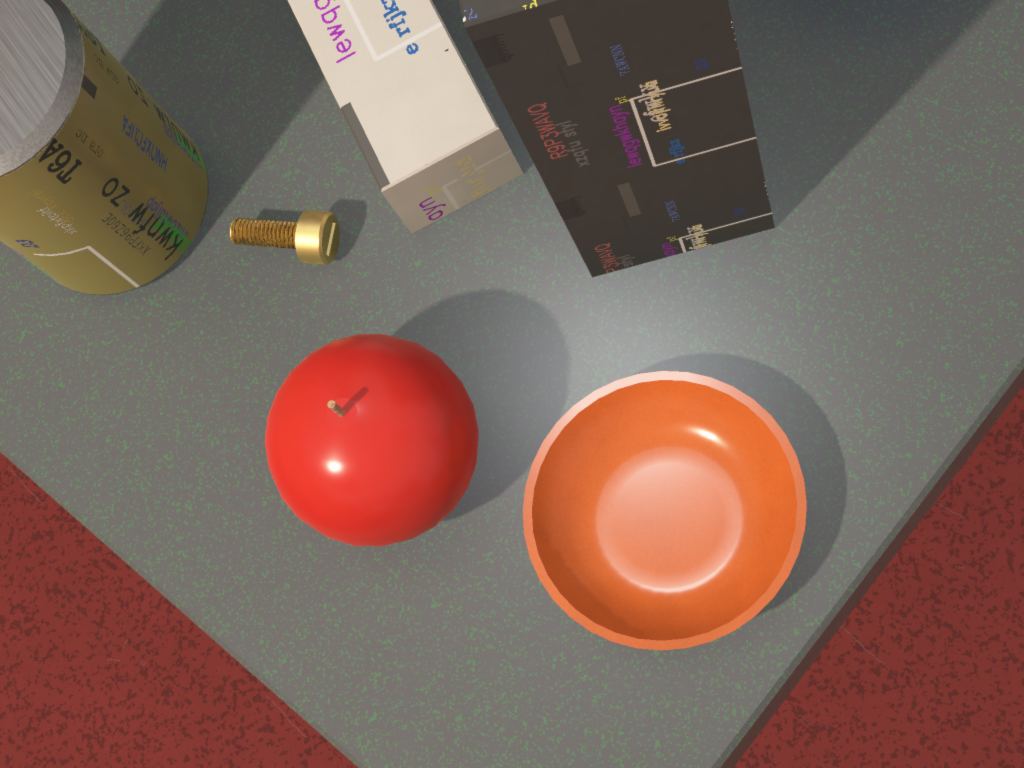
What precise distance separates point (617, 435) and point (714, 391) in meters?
0.04

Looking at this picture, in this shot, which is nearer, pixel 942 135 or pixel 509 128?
pixel 942 135

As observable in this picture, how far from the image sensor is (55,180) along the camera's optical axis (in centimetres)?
54.5

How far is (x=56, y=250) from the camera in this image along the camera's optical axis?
585 millimetres

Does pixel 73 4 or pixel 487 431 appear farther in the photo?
pixel 73 4

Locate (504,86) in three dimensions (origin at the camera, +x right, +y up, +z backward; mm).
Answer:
(-2, 80, -454)

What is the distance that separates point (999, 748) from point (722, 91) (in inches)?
29.25

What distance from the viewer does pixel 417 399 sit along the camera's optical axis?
0.53 metres

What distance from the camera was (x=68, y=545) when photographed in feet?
4.24

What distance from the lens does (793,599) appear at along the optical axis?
54.3 cm

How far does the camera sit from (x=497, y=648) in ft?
1.84

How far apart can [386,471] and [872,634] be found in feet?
2.27

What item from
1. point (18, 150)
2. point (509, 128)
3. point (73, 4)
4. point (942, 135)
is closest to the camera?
point (18, 150)

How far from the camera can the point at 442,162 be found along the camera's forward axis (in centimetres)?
57.6

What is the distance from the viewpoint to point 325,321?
0.61 m

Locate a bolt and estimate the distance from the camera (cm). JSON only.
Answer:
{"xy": [300, 235], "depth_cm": 60.0}

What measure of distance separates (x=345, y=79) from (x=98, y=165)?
3.60 inches

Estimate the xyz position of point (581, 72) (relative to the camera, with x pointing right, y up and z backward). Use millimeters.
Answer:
(19, 83, -455)
